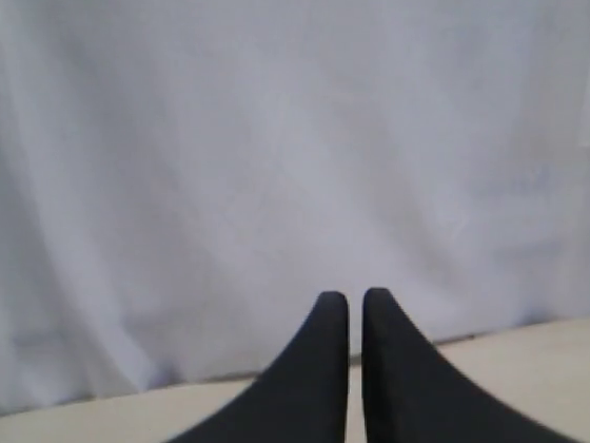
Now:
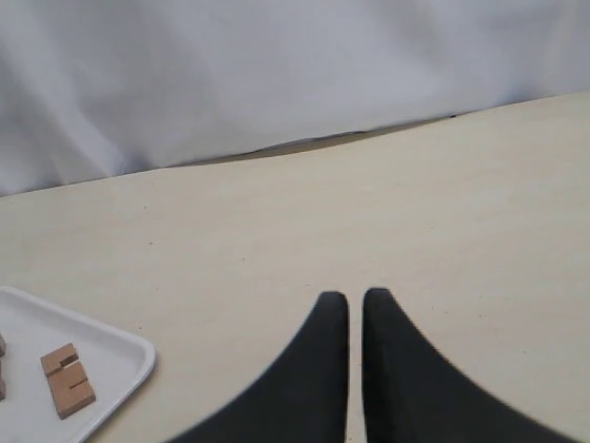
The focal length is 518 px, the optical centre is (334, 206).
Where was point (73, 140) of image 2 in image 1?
[111, 356]
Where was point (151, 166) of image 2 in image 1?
[182, 379]
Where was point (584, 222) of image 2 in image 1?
out of view
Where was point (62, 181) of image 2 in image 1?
[95, 395]
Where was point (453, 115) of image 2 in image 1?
[472, 335]
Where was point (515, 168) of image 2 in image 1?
[537, 409]
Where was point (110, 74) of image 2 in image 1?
[154, 298]
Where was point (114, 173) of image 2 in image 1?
[145, 388]
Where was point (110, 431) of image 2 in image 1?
out of view
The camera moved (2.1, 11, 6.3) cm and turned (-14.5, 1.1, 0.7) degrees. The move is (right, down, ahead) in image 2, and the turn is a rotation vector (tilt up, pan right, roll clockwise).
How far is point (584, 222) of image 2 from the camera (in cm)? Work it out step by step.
Match in image 1: out of view, so can't triangulate
Estimated depth ≈ 46.1 cm
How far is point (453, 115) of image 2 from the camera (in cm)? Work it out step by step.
Match in image 1: (472, 335)
Lens distortion: small
With the camera's turn undone = (472, 335) rotated by (14.5, -1.1, -0.7) degrees = (458, 199)
Disparity in y = 199 - 115 = 84 px
Pixels from centre = 199 - 206 = -7 px
Depth = (focal length · move down - pixels from centre · move ahead) / disparity = (518 · 11 - (-7) · 6.3) / 84 = (5698 - (-44.1)) / 84 = 5742.1 / 84 = 68.4 cm
